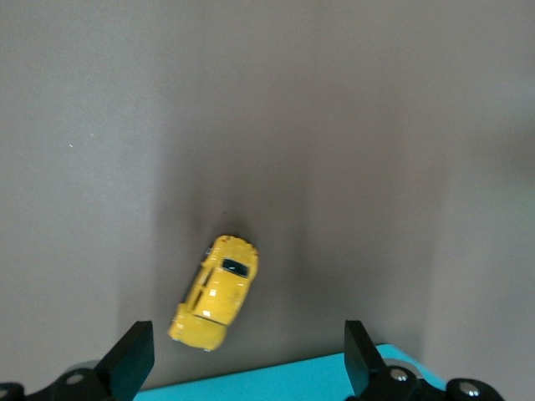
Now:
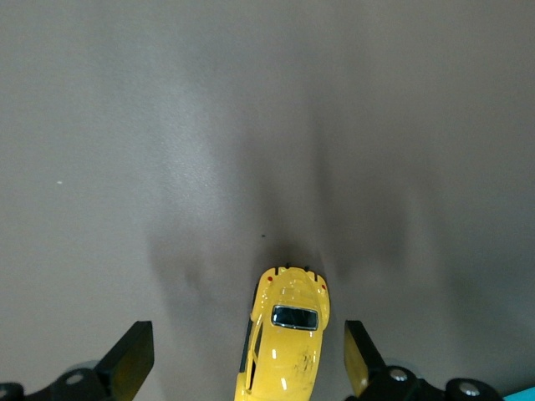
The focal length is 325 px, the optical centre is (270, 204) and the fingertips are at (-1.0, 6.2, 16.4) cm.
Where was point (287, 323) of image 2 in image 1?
[231, 269]
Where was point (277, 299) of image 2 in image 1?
[226, 254]
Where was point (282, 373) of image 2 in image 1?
[220, 301]
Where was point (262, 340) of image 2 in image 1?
[210, 278]
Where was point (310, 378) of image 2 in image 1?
[236, 307]
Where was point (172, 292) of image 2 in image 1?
[161, 236]
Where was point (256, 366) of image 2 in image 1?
[201, 295]
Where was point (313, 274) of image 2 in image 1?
[251, 245]
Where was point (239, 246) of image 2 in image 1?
[207, 215]
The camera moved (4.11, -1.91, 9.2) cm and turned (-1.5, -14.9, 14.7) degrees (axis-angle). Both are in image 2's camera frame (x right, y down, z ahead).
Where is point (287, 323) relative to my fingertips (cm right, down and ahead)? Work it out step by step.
In image 1: (231, 269)
Lens distortion: small
Corrected for the turn = (231, 269) rotated by (1.5, 14.9, -14.7) degrees = (332, 258)
Shift in y = 258 - 323 = -65 px
Pixels from centre = 258 - 204 = 54 px
Depth = (focal length * move down - pixels from centre * move ahead) / shift = (325 * (-1.91) - 54 * 9.2) / (-65) = (-620.75 - 496.8) / (-65) = -1117.55 / (-65) = 17.2 cm
Right of the camera = (x - centre x) * depth / focal length = (287 - 270) * 17.2 / 325 = 0.9 cm
Down from the camera = (y - centre y) * depth / focal length = (323 - 204) * 17.2 / 325 = 6.3 cm
Offset = (right, down, depth) - fingertips = (0.9, 6.3, 17.2) - (-1.0, 6.2, 16.4) = (1.9, 0.1, 0.8) cm
Would closing now pinch that exact spot? maybe
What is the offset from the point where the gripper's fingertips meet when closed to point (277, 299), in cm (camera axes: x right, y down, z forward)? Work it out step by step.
In image 1: (226, 254)
Lens distortion: small
Corrected for the turn = (226, 254) rotated by (1.5, 14.9, -14.7) degrees = (323, 244)
Shift in y = 244 - 299 = -55 px
Pixels from centre = 244 - 204 = 40 px
Depth = (focal length * move down - pixels from centre * move ahead) / shift = (325 * (-1.91) - 40 * 9.2) / (-55) = (-620.75 - 368) / (-55) = -988.75 / (-55) = 18.0 cm
Right of the camera = (x - centre x) * depth / focal length = (277 - 270) * 18.0 / 325 = 0.4 cm
Down from the camera = (y - centre y) * depth / focal length = (299 - 204) * 18.0 / 325 = 5.3 cm
Offset = (right, down, depth) - fingertips = (0.4, 5.3, 18.0) - (-1.0, 6.2, 16.4) = (1.4, -0.9, 1.6) cm
Would closing now pinch that exact spot? no
